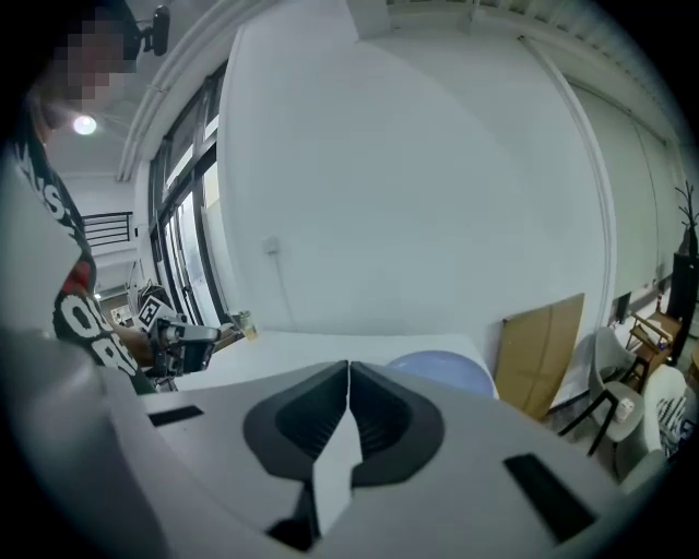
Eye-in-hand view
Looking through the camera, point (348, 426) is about 299mm away.
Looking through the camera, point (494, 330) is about 626mm away.
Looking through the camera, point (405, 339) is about 595mm away.
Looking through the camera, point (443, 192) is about 587mm away.
